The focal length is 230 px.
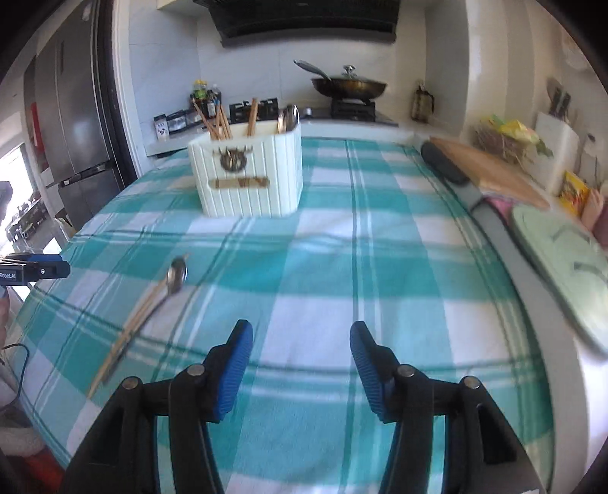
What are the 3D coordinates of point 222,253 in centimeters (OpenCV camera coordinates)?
(-9.9, -1.2, 28.8)

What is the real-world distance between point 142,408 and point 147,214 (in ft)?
1.451

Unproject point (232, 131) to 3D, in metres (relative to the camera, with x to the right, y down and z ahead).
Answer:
(-0.121, -0.235, 0.359)

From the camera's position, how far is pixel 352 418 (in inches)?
5.61

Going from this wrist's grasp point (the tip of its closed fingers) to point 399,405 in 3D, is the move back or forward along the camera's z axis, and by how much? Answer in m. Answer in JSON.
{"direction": "back", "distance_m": 0.067}

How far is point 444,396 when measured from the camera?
0.063 meters

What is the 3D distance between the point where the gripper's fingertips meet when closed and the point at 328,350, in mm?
75

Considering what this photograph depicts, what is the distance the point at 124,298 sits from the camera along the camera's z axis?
0.766ft

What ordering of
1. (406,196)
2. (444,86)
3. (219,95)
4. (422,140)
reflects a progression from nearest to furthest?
(406,196), (422,140), (444,86), (219,95)

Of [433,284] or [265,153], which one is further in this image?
[265,153]

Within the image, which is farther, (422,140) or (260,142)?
(422,140)

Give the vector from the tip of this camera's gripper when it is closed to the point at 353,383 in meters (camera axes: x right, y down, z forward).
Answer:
(0.042, 0.059, 0.036)

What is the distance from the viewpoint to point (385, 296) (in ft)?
0.748

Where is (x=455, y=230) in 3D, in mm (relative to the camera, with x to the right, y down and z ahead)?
(242, -51, 304)

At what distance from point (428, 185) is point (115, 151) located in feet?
3.705

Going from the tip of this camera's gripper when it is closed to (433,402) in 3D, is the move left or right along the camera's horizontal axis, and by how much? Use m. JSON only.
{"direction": "right", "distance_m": 0.041}

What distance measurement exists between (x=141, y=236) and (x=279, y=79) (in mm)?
1137

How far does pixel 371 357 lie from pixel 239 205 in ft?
0.993

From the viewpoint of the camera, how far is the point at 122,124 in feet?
1.938

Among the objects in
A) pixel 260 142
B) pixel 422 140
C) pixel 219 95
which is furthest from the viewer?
pixel 219 95

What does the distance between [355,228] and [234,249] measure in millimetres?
164

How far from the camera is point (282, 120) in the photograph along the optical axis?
1.114 feet

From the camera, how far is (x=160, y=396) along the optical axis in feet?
0.207

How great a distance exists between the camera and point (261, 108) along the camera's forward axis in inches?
32.55

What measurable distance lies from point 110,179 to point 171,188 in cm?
70.0

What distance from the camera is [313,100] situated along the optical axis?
103.0 centimetres
